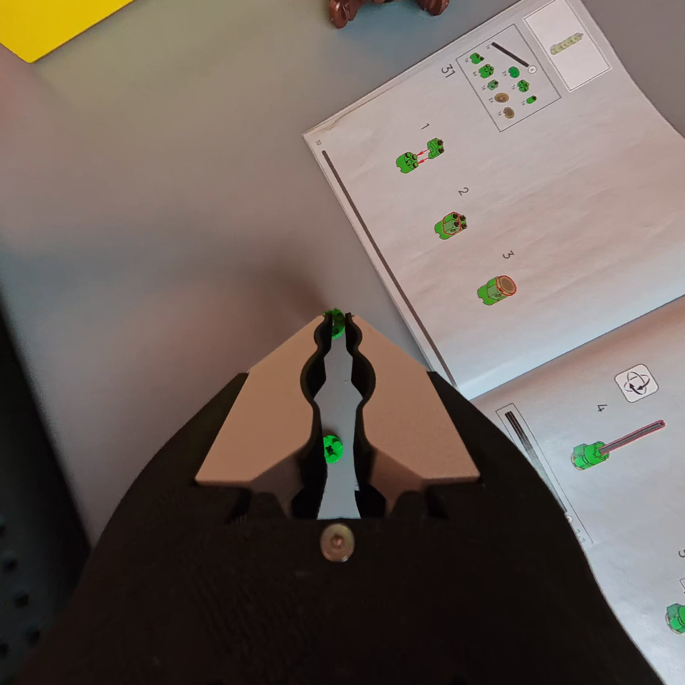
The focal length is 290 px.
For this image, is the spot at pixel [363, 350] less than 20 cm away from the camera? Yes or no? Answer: yes
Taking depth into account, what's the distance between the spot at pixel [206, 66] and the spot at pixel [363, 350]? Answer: Best guess: 23.3 cm.
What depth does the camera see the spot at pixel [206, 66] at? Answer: 19.6 cm from the camera.
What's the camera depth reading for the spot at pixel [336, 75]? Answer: That's 18.5 cm.
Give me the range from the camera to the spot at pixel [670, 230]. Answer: Its depth is about 14.9 cm.
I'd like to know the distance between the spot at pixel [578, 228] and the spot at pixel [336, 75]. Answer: About 17.5 cm apart.
